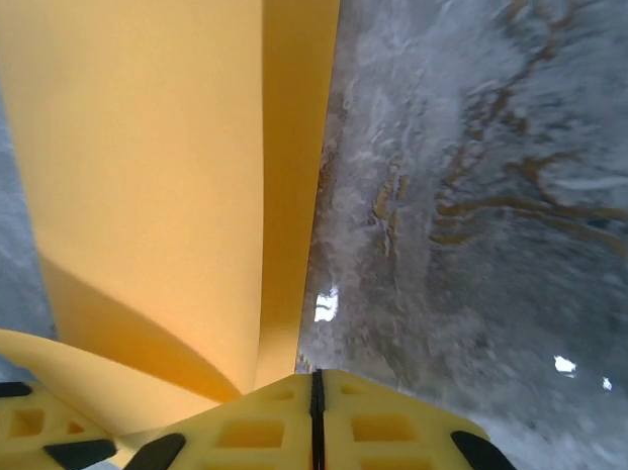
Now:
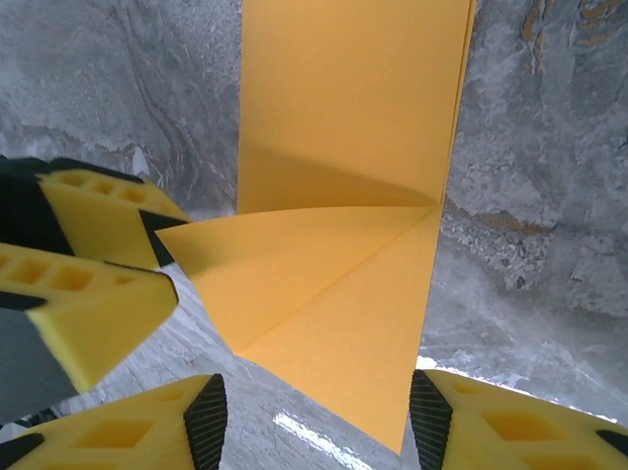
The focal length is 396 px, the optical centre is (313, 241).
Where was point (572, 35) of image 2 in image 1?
[428, 228]
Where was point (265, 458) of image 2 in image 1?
out of view
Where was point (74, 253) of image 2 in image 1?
out of view
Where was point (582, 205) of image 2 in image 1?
[434, 390]
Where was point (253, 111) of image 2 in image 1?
[46, 196]
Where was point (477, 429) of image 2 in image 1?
on the gripper
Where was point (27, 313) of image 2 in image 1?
out of view
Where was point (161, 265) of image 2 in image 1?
moved
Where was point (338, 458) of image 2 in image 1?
out of view
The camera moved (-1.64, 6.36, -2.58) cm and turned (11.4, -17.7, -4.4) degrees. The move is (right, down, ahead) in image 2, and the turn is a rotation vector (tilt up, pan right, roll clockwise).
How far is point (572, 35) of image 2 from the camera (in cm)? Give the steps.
Same point in image 1: (428, 228)
Lens distortion: small
With the camera's turn undone = (428, 228) rotated by (-11.4, 17.7, 4.4) degrees = (580, 328)
Shift in y = 328 − 35 = 293 px
Pixels from centre = 328 − 241 = 87 px
Depth = (focal length × move down − pixels from centre × move ahead) / shift = (396 × 6.36 − 87 × (-2.58)) / 293 = (2518.56 − (-224.46)) / 293 = 2743.02 / 293 = 9.4 cm
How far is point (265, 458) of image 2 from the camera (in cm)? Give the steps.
Same point in image 1: out of view, so can't triangulate
Estimated depth ≈ 20.5 cm
